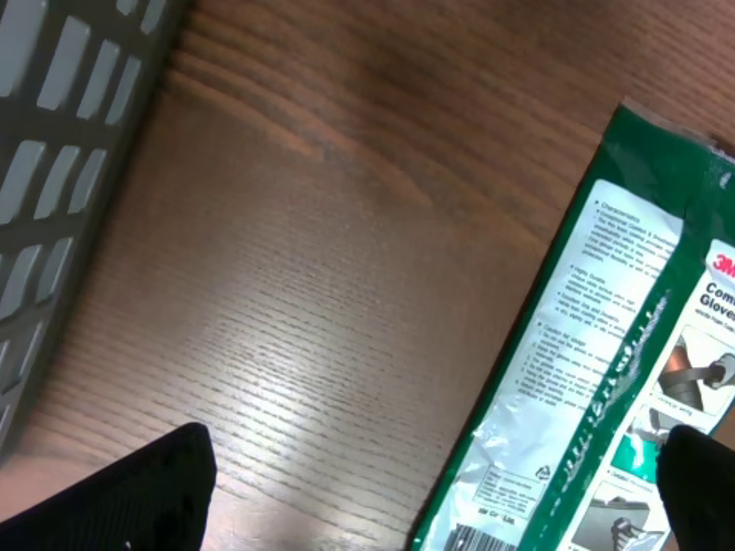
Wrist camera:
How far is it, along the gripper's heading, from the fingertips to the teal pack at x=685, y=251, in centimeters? 16.4 centimeters
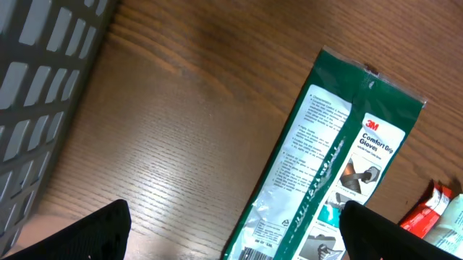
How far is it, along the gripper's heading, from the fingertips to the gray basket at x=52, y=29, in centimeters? 7.6 centimeters
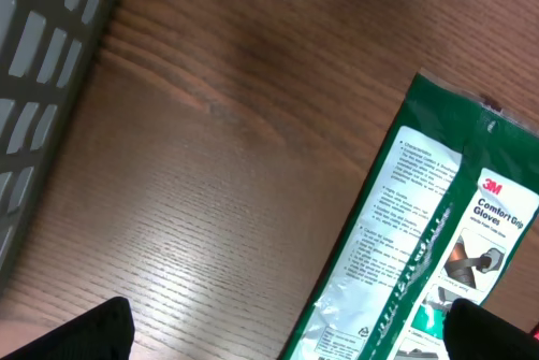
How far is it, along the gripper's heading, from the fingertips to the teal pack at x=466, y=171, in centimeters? 16.6 centimeters
